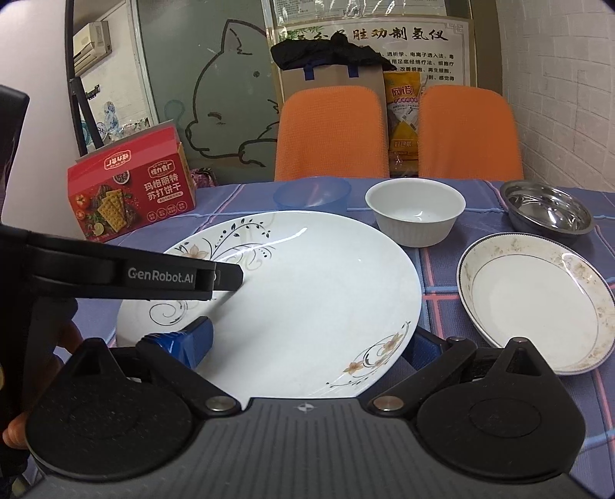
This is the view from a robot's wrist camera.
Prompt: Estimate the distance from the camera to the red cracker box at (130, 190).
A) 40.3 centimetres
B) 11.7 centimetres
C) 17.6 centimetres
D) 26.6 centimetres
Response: A)

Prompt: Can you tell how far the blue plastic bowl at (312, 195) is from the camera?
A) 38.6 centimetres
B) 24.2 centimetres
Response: A)

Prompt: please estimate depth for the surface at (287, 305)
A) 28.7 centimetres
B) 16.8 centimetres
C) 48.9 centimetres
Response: B)

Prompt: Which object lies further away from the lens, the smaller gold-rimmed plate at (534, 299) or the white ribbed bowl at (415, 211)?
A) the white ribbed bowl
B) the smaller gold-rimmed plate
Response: A)

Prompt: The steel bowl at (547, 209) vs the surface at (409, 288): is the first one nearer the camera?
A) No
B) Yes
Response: A)

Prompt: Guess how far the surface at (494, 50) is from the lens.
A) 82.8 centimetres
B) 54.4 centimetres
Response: A)

